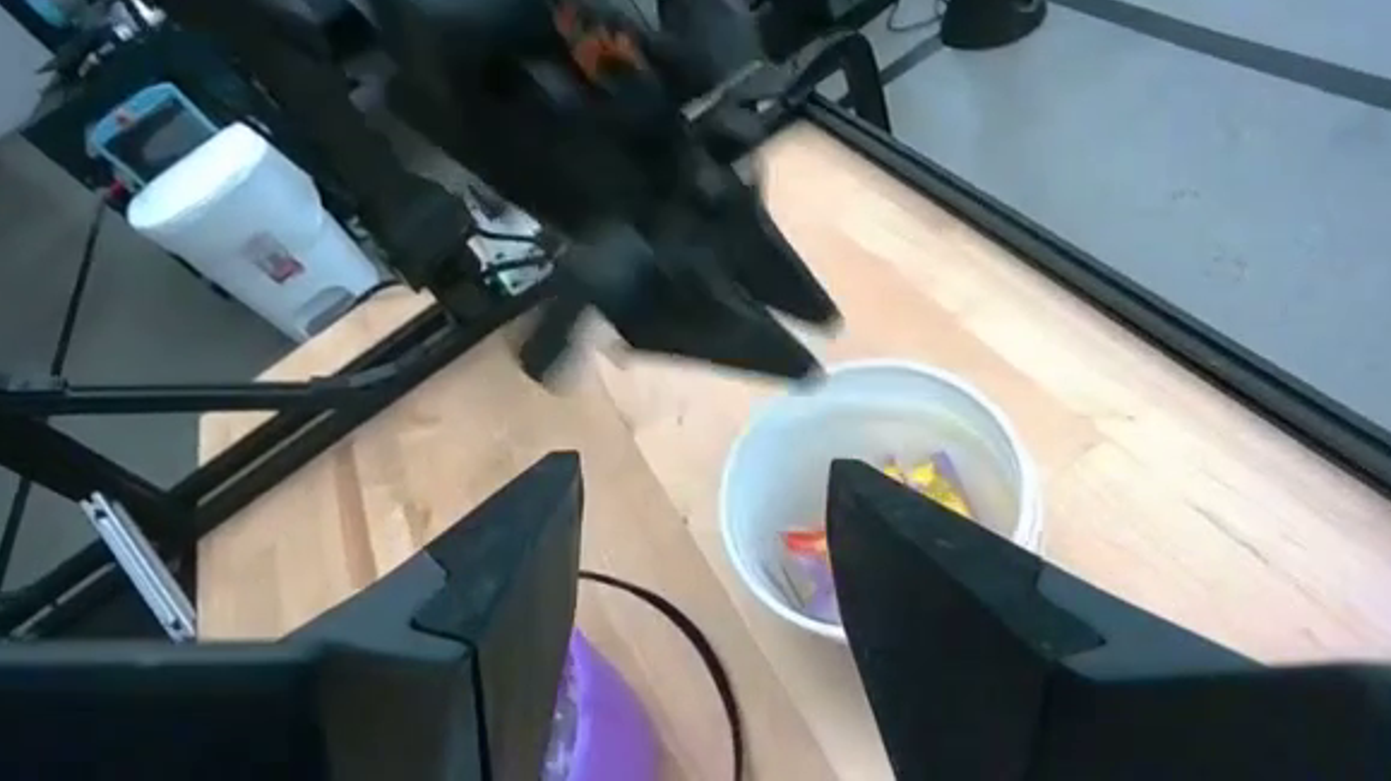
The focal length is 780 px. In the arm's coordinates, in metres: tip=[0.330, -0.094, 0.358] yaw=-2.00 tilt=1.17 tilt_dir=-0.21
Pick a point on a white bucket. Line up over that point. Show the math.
White bucket: pixel (887, 409)
Going straight down, the gripper lands: below the image
Gap right in the image ≈ 0.002 m
Gap up in the image ≈ 0.209 m
Image right, in the arm's axes = (cos(yaw), sin(yaw)) = (cos(-2.00), sin(-2.00)) = (-0.416, -0.909)
Image up, in the arm's axes = (-sin(yaw), cos(yaw)) = (0.909, -0.416)
Move = gap right × image right + gap up × image up = 0.002 × (-0.416, -0.909) + 0.209 × (0.909, -0.416) = (0.189, -0.089) m
New position = tip + move = (0.330, -0.094) + (0.189, -0.089) = (0.519, -0.183) m
Length of the move = √(0.189² + (-0.089)²) = 0.209 m
Lined up to begin with (within 0.02 m)? 0.209 ≥ 0.02, so no
